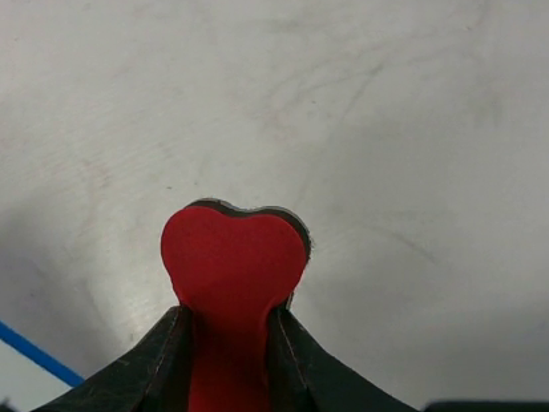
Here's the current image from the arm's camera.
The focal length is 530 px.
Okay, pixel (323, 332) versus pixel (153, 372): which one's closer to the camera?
pixel (153, 372)
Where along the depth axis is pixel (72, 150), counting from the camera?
approximately 32.1 centimetres
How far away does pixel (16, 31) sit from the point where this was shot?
approximately 34.4 centimetres
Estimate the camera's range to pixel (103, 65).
approximately 32.9 centimetres
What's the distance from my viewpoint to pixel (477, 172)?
approximately 28.2 centimetres
